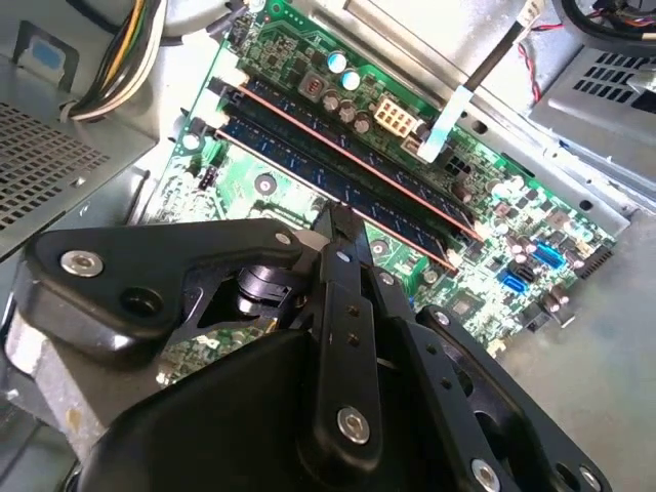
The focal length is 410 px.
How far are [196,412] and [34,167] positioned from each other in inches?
5.36

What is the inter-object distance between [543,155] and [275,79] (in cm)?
15.3

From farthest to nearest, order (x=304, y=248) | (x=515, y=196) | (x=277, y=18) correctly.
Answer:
(x=515, y=196) > (x=277, y=18) > (x=304, y=248)

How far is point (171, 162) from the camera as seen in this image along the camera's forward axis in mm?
214

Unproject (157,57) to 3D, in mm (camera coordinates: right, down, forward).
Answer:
(-82, -91, 195)

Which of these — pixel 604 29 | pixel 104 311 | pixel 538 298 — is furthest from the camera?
pixel 538 298

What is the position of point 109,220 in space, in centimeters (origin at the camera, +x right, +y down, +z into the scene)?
(-11.1, -1.2, 20.5)

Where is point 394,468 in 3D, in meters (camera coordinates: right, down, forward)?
(0.011, 0.037, 0.066)

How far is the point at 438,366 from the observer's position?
8.6 cm

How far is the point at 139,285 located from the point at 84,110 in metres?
0.158

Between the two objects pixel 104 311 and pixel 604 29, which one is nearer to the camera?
pixel 104 311

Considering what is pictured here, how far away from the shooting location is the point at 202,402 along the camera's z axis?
0.203 ft

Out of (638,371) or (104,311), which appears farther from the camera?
(638,371)

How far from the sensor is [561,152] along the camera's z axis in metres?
0.228

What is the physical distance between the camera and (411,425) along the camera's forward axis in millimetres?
76

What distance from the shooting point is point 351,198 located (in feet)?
0.648

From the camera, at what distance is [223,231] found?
99 millimetres

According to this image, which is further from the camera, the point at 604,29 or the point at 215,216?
the point at 215,216

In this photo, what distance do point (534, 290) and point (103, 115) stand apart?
26.3 cm

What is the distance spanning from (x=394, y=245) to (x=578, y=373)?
12.6cm

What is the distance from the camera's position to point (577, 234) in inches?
9.14

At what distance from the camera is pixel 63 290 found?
0.062 m

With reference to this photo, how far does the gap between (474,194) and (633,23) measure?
9.9 centimetres
